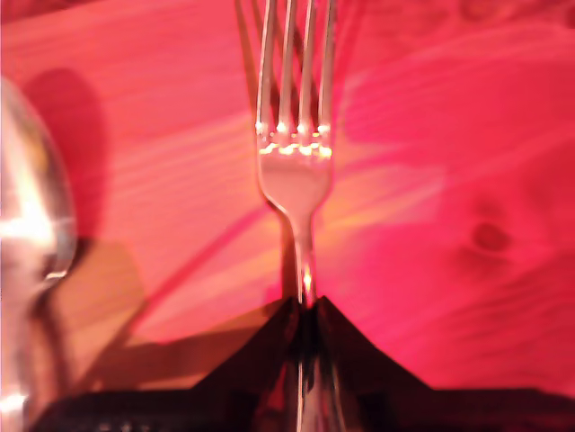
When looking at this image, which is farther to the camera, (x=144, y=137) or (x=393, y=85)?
(x=393, y=85)

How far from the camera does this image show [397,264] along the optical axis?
0.151m

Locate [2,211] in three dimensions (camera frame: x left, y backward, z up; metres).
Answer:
(0.081, -0.111, 0.004)

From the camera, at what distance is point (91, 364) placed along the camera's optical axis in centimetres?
12.6

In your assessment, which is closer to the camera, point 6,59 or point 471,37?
point 6,59

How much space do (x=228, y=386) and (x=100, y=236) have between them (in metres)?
0.075

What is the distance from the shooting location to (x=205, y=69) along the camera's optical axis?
141 millimetres

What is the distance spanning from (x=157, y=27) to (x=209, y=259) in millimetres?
80

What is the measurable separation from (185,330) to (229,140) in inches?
2.57

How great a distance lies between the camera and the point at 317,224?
0.476 ft

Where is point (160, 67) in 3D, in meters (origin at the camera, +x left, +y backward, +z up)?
(0.046, -0.137, 0.053)

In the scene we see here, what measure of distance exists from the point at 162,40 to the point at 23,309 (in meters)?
0.095

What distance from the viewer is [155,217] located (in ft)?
0.437

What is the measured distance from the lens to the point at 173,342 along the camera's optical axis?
131 millimetres

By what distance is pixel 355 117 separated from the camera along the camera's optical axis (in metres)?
0.151

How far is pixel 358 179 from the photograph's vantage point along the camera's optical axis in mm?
150

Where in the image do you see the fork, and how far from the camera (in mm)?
[292,179], 139 mm
